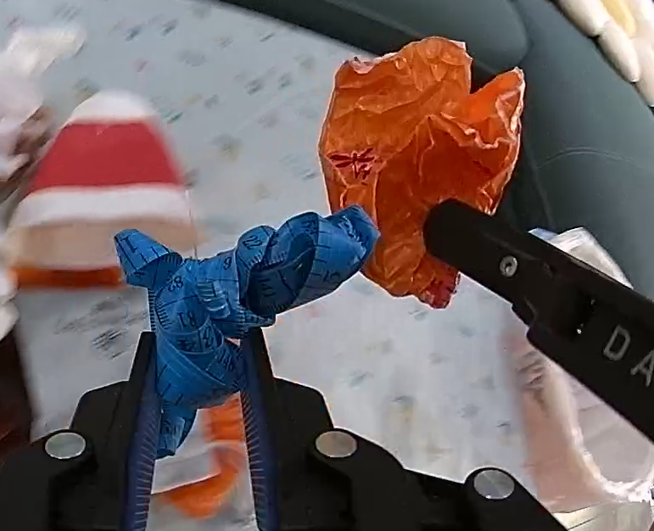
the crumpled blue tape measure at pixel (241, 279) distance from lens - 128 millimeters
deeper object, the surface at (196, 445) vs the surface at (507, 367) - The surface at (507, 367)
